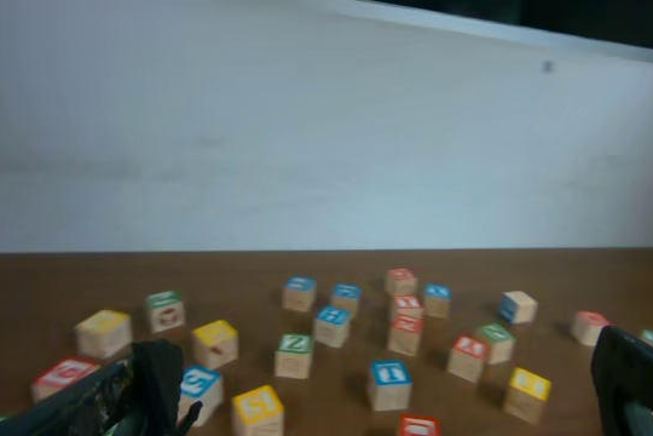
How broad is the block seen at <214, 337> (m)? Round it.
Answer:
0.04 m
